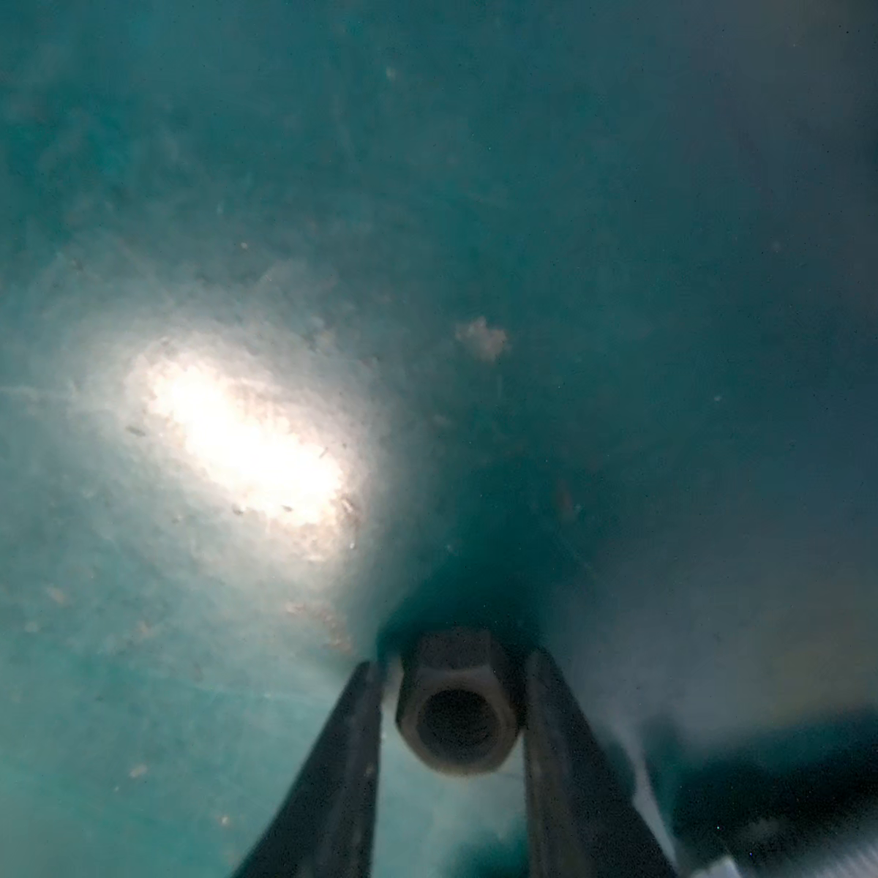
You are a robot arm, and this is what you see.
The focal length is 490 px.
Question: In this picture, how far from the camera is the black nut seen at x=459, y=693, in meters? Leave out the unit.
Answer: 0.090

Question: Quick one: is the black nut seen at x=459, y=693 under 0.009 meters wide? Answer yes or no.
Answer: No

